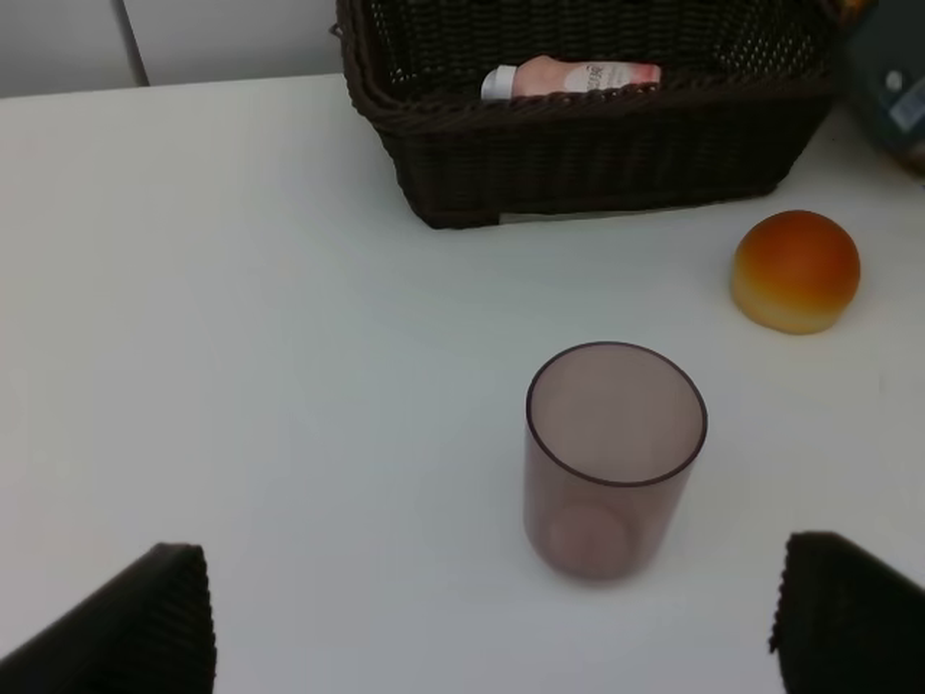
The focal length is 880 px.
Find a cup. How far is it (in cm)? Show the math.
Position in the image: (614, 456)
Endpoints: (612, 581), (618, 344)
Size in pixels = sqrt((618 - 612)^2 + (581 - 344)^2) = 237 px
True size ≈ 10.3 cm
Depth = focal length * true size / size in pixels = 880 * 10.3 / 237 = 38.2 cm
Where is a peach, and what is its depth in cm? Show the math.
Position in the image: (795, 271)
Endpoints: (776, 330), (815, 212)
Size in pixels = sqrt((815 - 776)^2 + (330 - 212)^2) = 124 px
True size ≈ 6.5 cm
Depth = focal length * true size / size in pixels = 880 * 6.5 / 124 = 46.1 cm
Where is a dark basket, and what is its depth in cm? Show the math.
Position in the image: (607, 153)
Endpoints: (360, 114), (827, 114)
Size in pixels = 827 - 360 = 467 px
True size ≈ 25.4 cm
Depth = focal length * true size / size in pixels = 880 * 25.4 / 467 = 47.9 cm
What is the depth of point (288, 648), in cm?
37.2
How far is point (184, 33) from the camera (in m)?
0.642
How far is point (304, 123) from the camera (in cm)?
60.8
